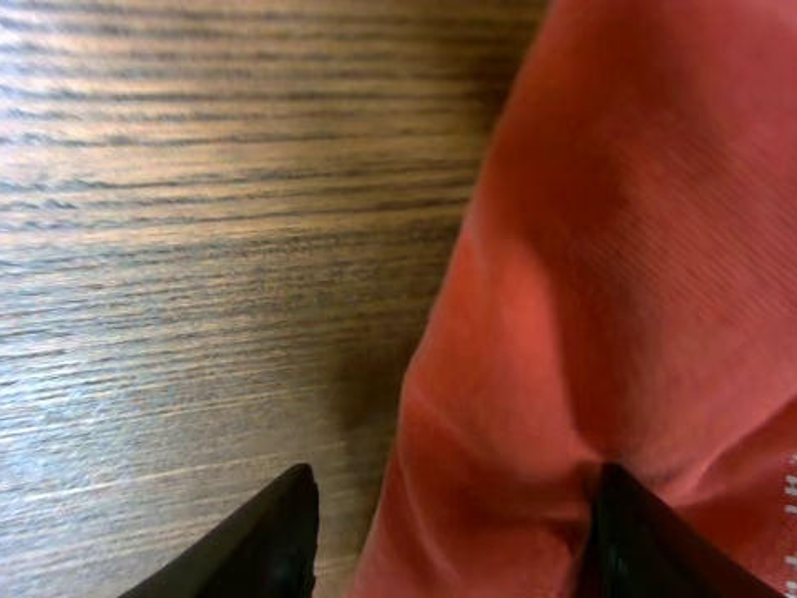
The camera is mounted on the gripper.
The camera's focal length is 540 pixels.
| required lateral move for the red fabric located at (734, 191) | right |
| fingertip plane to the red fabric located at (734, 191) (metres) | 0.014 |
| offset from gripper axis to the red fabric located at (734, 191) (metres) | right 0.045; up 0.050 |
